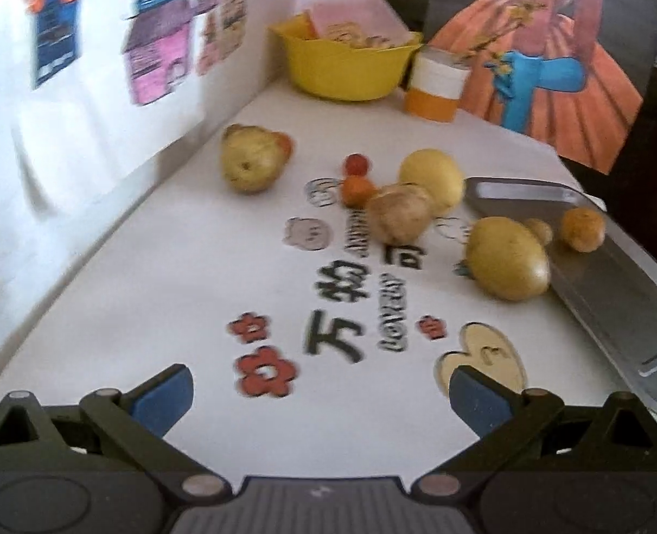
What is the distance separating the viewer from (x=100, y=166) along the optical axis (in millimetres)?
204

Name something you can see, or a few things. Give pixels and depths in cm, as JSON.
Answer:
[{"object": "brownish round fruit", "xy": [400, 212], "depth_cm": 27.2}, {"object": "yellow round fruit", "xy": [432, 177], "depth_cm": 31.4}, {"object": "pear-like fruit", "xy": [250, 159], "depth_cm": 28.8}, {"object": "bench", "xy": [188, 285], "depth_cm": 23.2}]

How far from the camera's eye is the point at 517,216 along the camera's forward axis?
38.0 cm

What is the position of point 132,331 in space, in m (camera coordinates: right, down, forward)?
(-0.106, 0.035, 0.197)

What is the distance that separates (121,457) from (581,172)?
1.141 m

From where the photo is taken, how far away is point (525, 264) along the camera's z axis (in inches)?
9.72

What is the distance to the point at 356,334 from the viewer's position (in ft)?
0.747

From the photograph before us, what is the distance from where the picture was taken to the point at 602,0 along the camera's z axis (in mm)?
612

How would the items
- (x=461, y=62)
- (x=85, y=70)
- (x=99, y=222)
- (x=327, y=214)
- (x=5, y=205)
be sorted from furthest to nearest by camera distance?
(x=461, y=62)
(x=327, y=214)
(x=99, y=222)
(x=85, y=70)
(x=5, y=205)

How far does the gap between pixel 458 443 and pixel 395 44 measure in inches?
21.47

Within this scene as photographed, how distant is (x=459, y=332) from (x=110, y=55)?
27.6 cm

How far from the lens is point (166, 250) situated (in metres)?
0.251

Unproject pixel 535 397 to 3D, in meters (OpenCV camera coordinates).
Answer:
(0.057, 0.036, 0.097)

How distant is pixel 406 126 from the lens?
1.711 feet

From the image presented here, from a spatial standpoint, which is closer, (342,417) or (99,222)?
(342,417)

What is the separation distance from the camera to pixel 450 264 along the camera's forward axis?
297 millimetres

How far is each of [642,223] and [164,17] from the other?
1174mm

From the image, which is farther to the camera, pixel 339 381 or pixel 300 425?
pixel 339 381
